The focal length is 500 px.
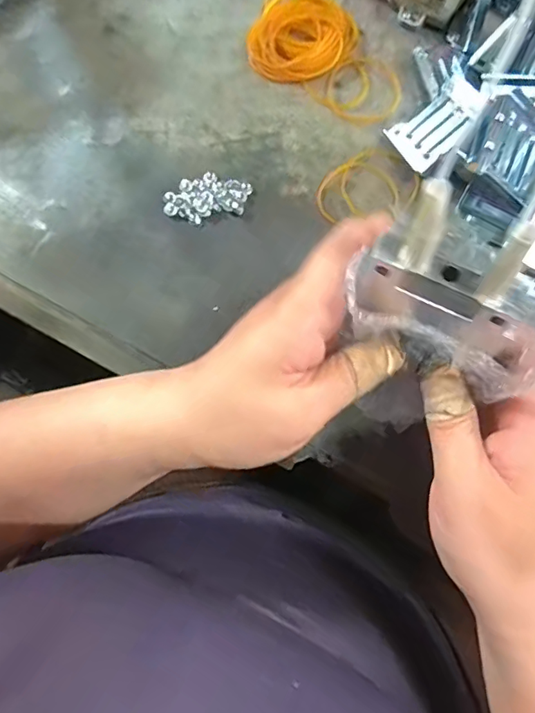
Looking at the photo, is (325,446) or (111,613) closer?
(111,613)

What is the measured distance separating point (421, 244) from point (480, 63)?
26.8cm

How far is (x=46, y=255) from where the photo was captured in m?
0.346

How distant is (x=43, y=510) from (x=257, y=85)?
308mm

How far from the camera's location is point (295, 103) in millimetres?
352

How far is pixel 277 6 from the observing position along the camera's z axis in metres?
0.358

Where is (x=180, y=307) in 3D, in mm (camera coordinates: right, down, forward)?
(-56, -34, 338)

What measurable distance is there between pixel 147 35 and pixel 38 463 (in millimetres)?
321

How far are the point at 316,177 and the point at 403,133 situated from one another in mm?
69

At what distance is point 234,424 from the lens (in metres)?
0.203

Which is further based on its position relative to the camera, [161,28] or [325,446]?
[161,28]

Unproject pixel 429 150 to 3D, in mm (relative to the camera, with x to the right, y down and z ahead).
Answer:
(111, -141, 323)

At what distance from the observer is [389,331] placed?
0.676 feet

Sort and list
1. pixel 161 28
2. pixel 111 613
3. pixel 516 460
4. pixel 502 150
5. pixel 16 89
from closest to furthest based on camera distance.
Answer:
pixel 516 460, pixel 111 613, pixel 502 150, pixel 161 28, pixel 16 89

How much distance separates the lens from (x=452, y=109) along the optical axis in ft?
1.034

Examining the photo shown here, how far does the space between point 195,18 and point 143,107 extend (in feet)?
0.286

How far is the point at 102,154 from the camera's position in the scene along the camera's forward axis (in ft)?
1.168

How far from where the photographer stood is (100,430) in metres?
0.230

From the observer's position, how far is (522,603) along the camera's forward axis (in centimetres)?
19.6

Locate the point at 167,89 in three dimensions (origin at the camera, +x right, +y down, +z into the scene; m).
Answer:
(-0.071, -0.195, 0.364)

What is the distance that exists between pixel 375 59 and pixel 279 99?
0.256 feet

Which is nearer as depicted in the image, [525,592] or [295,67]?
[525,592]

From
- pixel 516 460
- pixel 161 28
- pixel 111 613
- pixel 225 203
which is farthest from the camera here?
pixel 161 28
